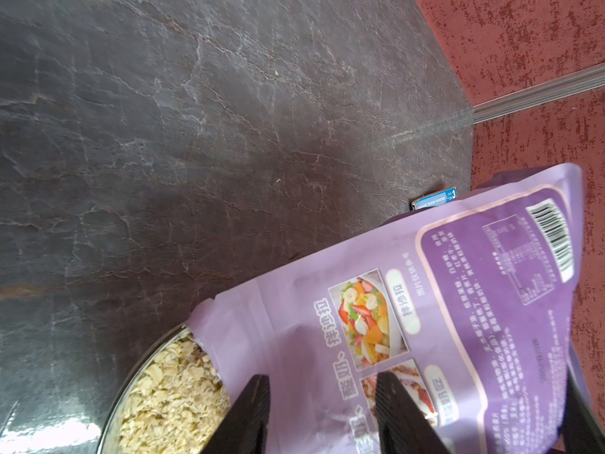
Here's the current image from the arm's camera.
<question>Would you need to slide right to line up with the lilac-purple soft stand-up pouch at (438, 300)? Reply YES or NO.</question>
<answer>YES</answer>
<question>With 6 centimetres more along my pointing direction, would I still be short of the lilac-purple soft stand-up pouch at (438, 300)? Reply YES or NO.</question>
<answer>NO</answer>
